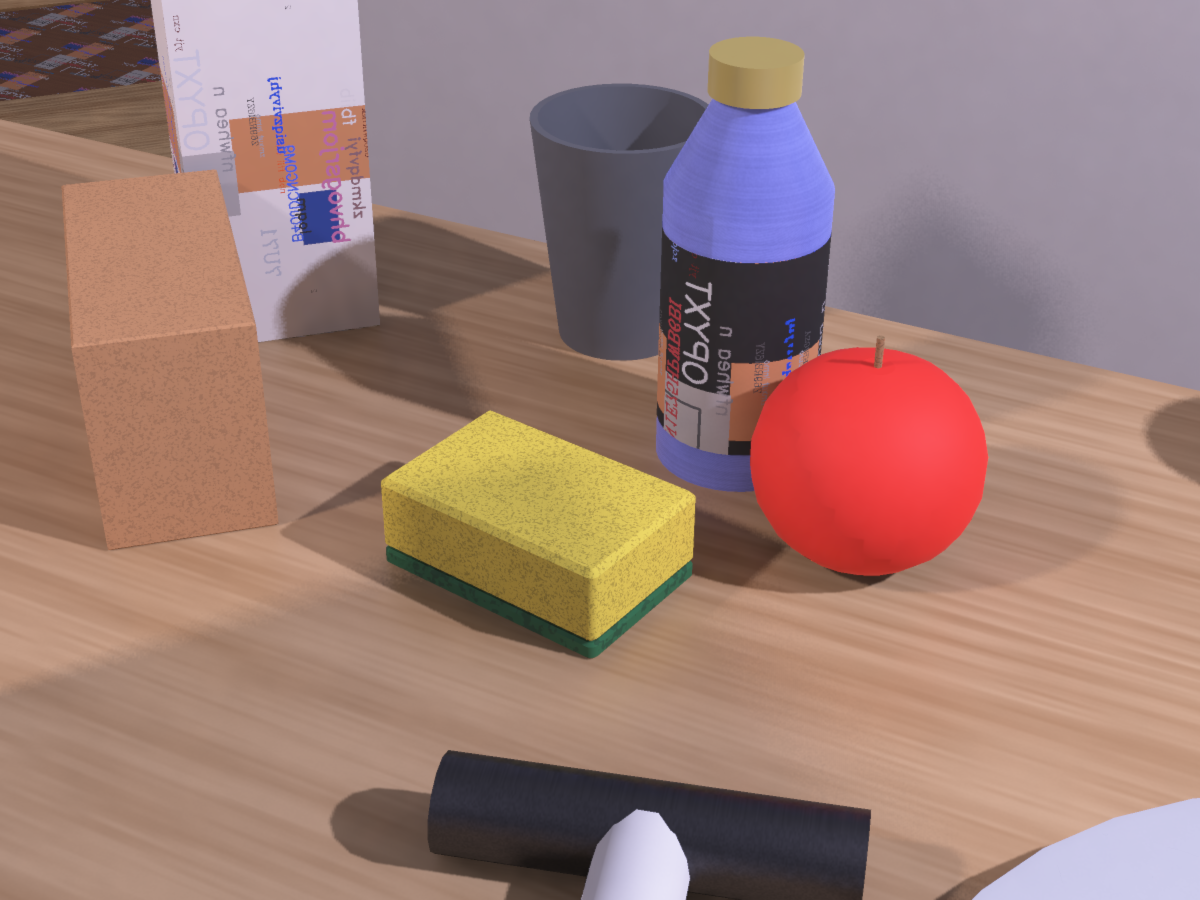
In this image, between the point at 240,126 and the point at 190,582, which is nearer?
the point at 190,582

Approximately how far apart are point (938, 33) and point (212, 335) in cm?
55.0

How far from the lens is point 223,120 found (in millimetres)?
629

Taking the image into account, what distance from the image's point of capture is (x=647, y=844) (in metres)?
0.417

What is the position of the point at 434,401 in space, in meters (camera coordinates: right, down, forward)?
(-0.062, -0.018, 0.644)

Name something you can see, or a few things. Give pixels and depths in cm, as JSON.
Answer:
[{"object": "cup", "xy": [608, 208], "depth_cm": 62.8}, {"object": "box", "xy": [166, 359], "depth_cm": 53.1}]

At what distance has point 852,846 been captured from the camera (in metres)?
0.418

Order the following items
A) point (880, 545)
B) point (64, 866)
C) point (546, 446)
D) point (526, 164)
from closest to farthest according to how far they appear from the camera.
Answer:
point (64, 866) → point (880, 545) → point (546, 446) → point (526, 164)

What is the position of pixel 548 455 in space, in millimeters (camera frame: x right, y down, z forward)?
(-17, 2, 552)

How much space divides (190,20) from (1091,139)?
52.8cm

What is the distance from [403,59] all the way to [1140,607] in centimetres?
71.5

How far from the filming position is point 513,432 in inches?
22.18

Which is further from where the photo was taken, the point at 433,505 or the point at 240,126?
the point at 240,126

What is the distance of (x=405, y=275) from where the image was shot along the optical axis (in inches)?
28.84

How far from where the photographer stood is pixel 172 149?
685 millimetres

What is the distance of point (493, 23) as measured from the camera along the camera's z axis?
107.0cm

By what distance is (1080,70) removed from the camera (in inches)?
36.13

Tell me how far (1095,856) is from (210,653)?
0.857 feet
